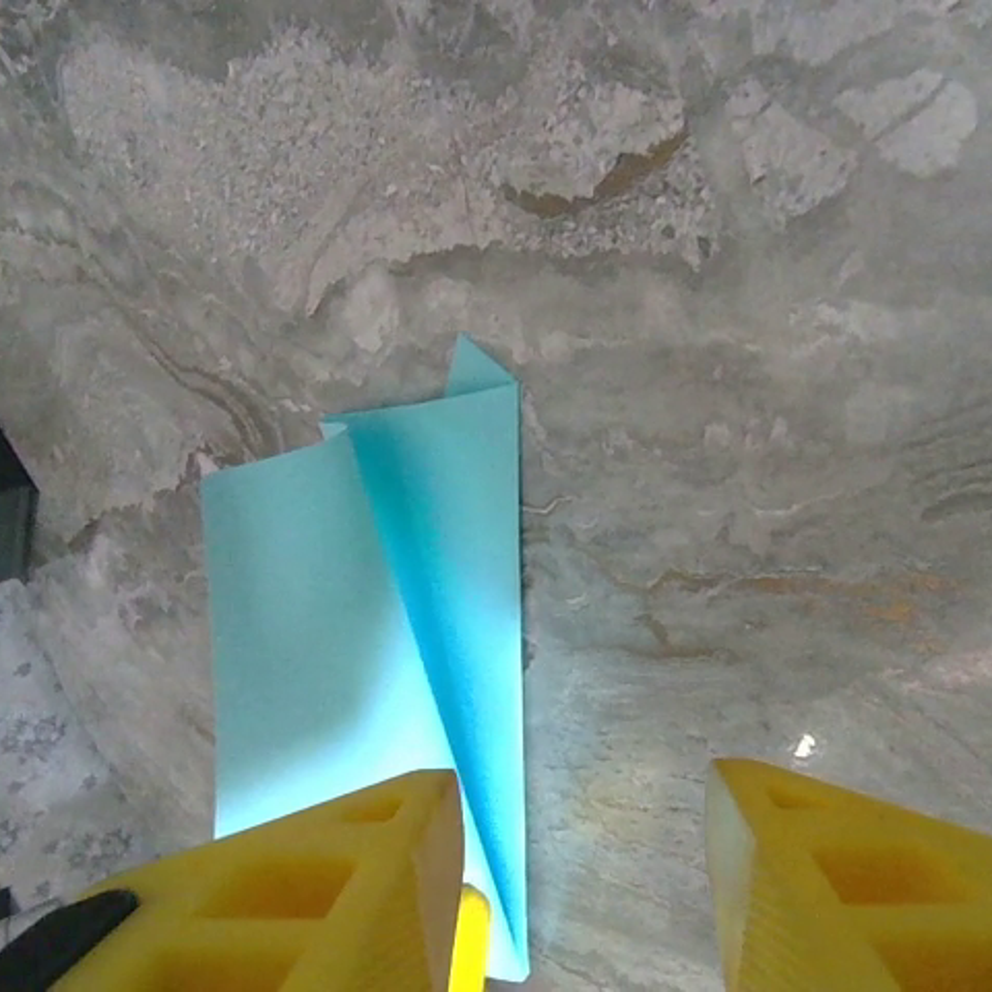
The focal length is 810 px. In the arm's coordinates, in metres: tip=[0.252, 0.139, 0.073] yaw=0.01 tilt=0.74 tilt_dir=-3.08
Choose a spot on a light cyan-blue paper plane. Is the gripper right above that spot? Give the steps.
Light cyan-blue paper plane: at (362, 563)
Spot straight below the gripper: (828, 583)
Offset right in the picture ≈ -0.119 m
Offset up in the picture ≈ -0.038 m (measured in the arm's xy plane; from this camera angle, the point appears above the landing spot)
Picture right, in the arm's axes = (cos(yaw), sin(yaw)) = (cos(0.01), sin(0.01)) = (1.000, 0.010)
Picture up, in the arm's axes = (-sin(yaw), cos(yaw)) = (-0.010, 1.000)
Move = offset right × picture right + offset up × picture up = -0.119 × (1.000, 0.010) + (-0.038) × (-0.010, 1.000) = (-0.119, -0.039) m
Goal = tip + move = (0.252, 0.139) + (-0.119, -0.039) = (0.133, 0.100) m
Distance to move = √((-0.119)² + (-0.039)²) = 0.125 m
Lined up (within 0.02 m)? 0.125 ≥ 0.02, so no
